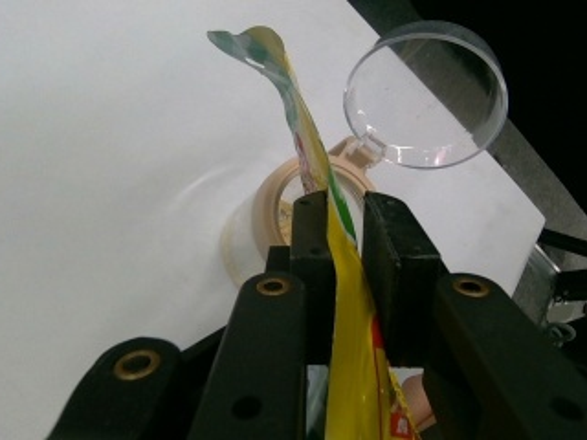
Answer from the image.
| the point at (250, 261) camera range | 0.293 m |
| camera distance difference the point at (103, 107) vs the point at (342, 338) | 0.200 m |
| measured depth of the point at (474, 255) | 0.388 m |
